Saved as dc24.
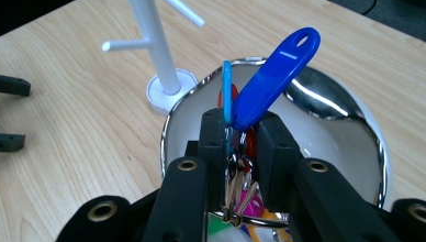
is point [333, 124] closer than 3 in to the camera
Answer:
No.
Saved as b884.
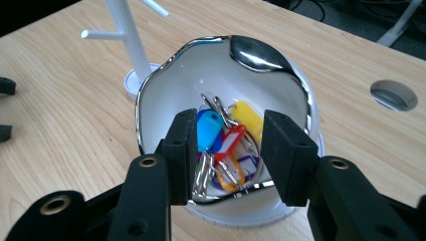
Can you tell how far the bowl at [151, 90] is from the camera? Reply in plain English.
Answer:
Looks like 7.0 in.
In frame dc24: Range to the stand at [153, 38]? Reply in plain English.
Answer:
The depth is 8.1 in.
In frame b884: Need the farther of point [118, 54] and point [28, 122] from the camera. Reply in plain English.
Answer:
Farther: point [118, 54]
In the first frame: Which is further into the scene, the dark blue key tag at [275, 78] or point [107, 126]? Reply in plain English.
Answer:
Point [107, 126] is further.
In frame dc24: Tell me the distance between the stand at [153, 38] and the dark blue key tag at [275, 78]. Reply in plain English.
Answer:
5.8 in or so.
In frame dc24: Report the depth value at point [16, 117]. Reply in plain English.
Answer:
Roughly 11.5 in.
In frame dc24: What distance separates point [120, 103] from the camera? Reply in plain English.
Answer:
Its depth is about 11.2 in.
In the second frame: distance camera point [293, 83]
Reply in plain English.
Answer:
Roughly 5.4 in.
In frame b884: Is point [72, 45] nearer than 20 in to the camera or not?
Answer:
Yes.
